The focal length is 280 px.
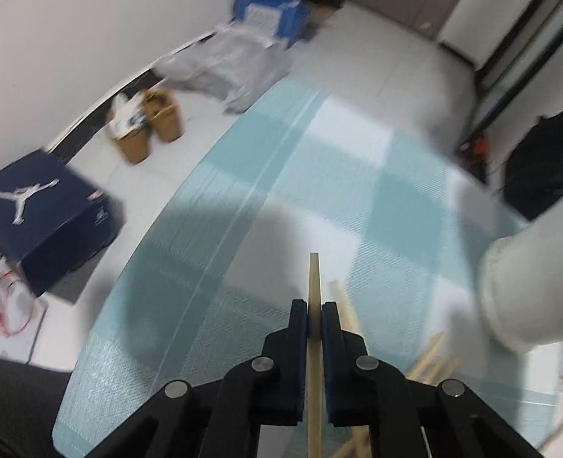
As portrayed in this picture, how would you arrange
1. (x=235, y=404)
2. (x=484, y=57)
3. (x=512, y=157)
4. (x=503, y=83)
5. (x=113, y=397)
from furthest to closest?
(x=484, y=57)
(x=503, y=83)
(x=512, y=157)
(x=113, y=397)
(x=235, y=404)

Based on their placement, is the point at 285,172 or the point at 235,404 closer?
the point at 235,404

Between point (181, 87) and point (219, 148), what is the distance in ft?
2.763

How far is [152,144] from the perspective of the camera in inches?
28.70

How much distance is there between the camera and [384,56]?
1258mm

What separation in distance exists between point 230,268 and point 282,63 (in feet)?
3.092

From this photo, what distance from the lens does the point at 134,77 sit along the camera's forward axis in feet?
2.425

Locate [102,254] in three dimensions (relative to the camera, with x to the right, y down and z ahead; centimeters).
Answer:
(-43.3, 5.4, 56.5)

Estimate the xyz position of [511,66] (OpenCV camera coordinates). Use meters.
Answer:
(1.190, -0.911, 0.904)

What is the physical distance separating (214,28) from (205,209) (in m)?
1.116

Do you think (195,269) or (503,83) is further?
(503,83)

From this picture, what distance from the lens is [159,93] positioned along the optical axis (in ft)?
2.322

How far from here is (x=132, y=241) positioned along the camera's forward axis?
599mm

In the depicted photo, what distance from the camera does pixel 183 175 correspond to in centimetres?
69.8

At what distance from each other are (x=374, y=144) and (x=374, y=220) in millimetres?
84

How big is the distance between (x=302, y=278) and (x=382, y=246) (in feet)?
0.221

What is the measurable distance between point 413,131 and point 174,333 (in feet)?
3.598

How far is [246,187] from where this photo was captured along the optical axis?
0.200 metres

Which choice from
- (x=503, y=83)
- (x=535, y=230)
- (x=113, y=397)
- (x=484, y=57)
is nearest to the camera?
(x=113, y=397)

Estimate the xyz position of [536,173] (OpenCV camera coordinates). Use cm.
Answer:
(50.2, -12.1, 36.9)

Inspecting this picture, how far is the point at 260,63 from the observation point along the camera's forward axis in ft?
2.579

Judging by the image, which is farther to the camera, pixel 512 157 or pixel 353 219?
pixel 512 157

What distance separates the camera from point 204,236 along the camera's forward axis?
0.584 feet
